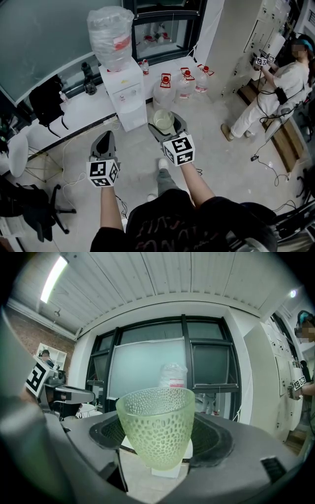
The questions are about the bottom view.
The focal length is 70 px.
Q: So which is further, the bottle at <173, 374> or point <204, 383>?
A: It's point <204, 383>.
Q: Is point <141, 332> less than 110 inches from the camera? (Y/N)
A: Y
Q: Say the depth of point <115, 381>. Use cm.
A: It's roughly 152.1 centimetres from the lens.
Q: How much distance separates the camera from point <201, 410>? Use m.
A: 1.460 metres.
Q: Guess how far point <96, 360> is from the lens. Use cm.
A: The depth is 182.7 centimetres.
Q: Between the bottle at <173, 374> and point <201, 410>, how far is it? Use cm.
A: About 142.0 centimetres, straight-line.
